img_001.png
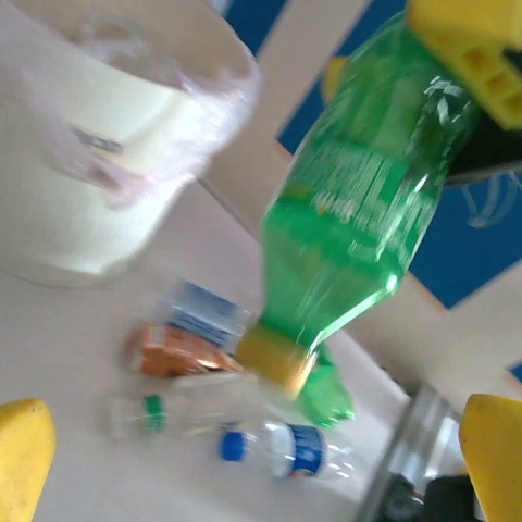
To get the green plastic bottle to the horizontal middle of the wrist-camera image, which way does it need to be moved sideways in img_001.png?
left
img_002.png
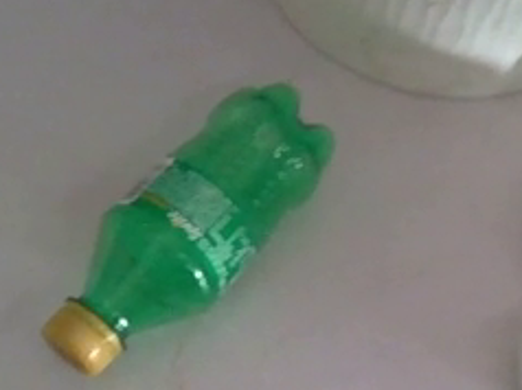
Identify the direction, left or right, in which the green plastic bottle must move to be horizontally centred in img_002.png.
right
